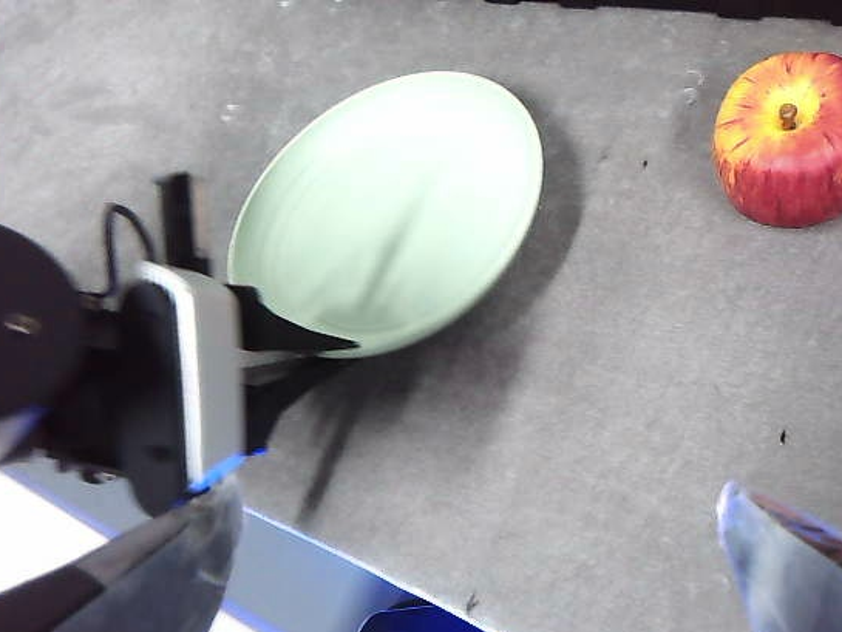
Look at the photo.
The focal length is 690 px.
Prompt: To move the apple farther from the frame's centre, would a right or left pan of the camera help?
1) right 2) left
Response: 2

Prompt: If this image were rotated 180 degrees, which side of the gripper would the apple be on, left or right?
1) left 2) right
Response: 1

